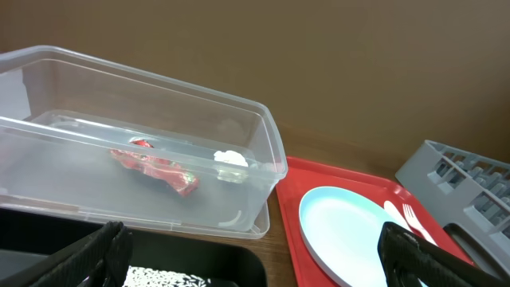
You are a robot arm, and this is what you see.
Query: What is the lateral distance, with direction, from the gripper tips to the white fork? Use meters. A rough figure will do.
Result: Roughly 0.27 m to the right for the white fork.
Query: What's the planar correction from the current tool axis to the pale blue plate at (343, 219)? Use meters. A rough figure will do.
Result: The in-plane displacement from the gripper axis to the pale blue plate at (343, 219) amounts to 0.13 m to the right and 0.20 m down.
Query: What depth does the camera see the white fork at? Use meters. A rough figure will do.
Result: Maybe 0.44 m.
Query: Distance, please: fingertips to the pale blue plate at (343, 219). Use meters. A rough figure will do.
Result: roughly 0.33 m
